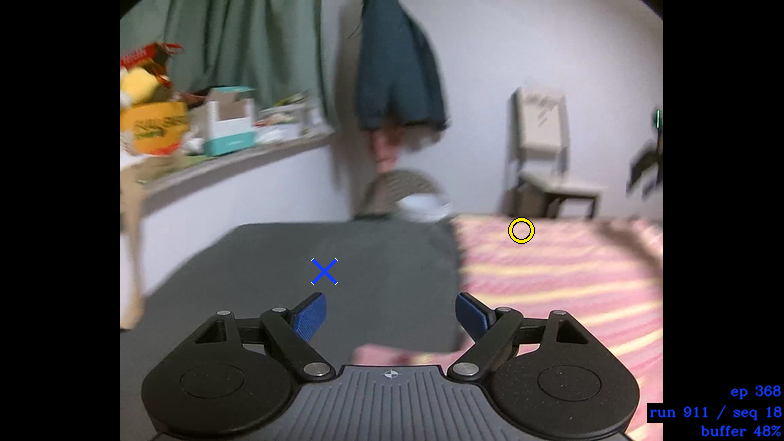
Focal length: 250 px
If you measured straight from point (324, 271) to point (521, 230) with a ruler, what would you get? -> about 32.8 cm
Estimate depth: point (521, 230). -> about 40.2 cm
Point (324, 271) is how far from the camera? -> about 32.4 cm
